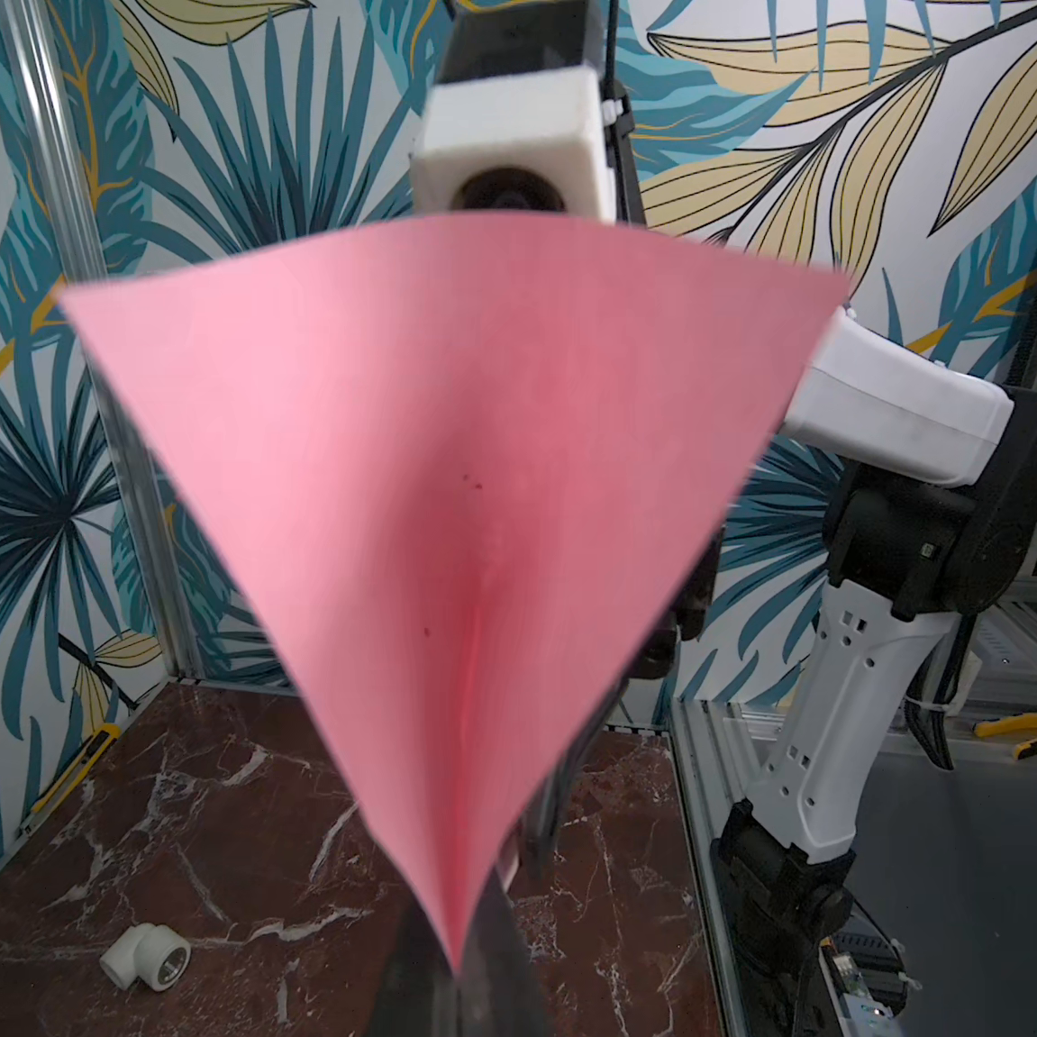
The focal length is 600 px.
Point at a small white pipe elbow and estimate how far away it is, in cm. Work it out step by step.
Pixel: (147, 955)
Edges: (121, 935), (174, 984)
Size in pixels = √((174 − 121)² + (984 − 935)²) = 72 px
Real size ≈ 6.2 cm
Depth = focal length × real size / size in pixels = 600 × 6.2 / 72 = 51.7 cm
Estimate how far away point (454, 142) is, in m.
0.104
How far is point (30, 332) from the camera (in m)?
0.685
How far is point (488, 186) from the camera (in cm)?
11.0
